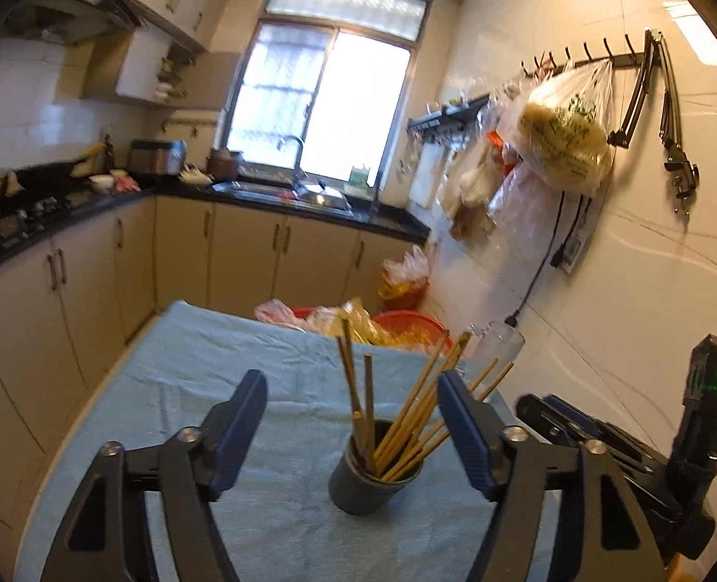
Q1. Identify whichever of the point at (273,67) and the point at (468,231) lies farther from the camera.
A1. point at (273,67)

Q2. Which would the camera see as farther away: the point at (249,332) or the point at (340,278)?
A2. point at (340,278)

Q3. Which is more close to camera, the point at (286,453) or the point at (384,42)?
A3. point at (286,453)

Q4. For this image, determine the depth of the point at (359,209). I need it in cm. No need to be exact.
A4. 171

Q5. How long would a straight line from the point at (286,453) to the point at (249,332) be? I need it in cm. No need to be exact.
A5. 27

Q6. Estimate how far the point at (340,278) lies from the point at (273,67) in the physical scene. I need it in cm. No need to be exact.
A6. 156

